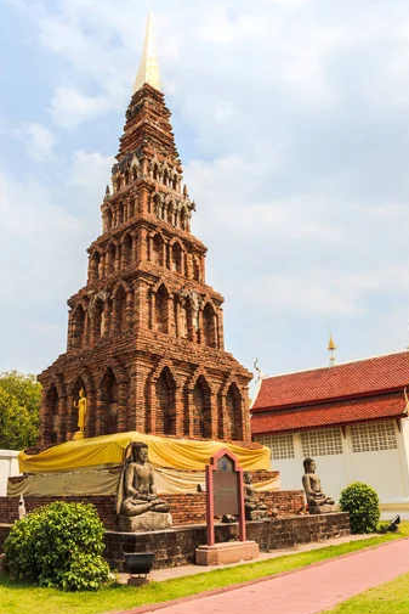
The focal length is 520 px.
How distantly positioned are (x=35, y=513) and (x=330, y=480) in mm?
20978

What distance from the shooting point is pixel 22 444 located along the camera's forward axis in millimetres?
38314

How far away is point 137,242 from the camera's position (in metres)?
21.3

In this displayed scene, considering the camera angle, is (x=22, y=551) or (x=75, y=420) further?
(x=75, y=420)

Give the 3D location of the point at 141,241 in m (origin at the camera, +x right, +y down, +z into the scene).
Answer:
(-2.57, -2.67, 21.14)

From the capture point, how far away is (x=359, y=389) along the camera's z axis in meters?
29.9

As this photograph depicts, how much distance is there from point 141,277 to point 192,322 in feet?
9.65

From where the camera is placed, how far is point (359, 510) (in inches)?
776

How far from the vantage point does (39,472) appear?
17801 mm

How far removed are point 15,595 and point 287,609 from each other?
4.86 m

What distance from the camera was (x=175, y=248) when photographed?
901 inches

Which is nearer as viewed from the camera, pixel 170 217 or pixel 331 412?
pixel 170 217

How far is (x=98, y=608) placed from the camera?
27.5 feet

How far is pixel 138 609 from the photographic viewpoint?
8.26 m

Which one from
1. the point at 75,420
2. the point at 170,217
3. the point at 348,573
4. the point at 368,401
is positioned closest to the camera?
the point at 348,573

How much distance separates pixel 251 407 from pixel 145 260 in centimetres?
1631

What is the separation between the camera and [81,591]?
961cm

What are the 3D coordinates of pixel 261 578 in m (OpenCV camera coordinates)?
(1.14, 5.43, 10.67)

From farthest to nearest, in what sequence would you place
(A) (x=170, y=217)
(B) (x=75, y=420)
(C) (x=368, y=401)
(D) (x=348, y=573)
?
(C) (x=368, y=401) > (A) (x=170, y=217) > (B) (x=75, y=420) > (D) (x=348, y=573)

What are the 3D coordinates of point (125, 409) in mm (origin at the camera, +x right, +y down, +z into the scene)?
(-2604, 3353, 17274)

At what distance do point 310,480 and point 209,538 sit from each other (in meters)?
7.76

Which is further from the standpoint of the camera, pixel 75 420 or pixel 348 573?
pixel 75 420

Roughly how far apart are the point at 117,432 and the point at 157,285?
225 inches
